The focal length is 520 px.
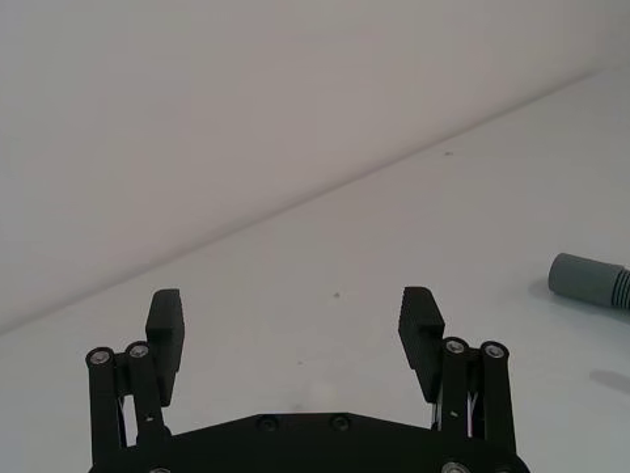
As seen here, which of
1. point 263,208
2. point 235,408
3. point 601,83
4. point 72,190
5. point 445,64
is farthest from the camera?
point 601,83

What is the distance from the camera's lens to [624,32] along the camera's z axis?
885mm

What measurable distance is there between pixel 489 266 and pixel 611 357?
0.120m

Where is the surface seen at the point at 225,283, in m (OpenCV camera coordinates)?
(-0.081, 0.043, 0.461)

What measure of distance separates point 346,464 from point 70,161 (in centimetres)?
37.4

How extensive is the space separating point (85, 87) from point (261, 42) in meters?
0.165

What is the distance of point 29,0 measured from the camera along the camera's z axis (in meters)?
0.344

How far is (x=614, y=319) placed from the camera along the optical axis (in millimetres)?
378

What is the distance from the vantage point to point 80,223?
1.394ft

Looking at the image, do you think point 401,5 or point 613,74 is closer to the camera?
point 401,5

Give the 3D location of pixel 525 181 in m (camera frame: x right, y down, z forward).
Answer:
(0.226, -0.059, 0.573)

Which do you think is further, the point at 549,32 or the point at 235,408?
the point at 549,32

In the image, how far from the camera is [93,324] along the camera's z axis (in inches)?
17.01

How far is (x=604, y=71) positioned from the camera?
900 mm

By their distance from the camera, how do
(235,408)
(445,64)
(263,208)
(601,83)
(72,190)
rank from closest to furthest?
(235,408) < (72,190) < (263,208) < (445,64) < (601,83)

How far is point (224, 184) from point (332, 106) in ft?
0.481

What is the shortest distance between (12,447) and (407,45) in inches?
21.39

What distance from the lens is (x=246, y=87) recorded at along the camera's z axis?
47.8 centimetres

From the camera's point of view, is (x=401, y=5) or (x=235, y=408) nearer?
(x=235, y=408)

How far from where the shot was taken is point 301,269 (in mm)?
466

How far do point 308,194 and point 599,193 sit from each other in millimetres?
295

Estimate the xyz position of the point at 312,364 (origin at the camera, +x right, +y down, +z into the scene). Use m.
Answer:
(-0.002, 0.090, 0.363)

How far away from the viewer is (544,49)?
76.6cm
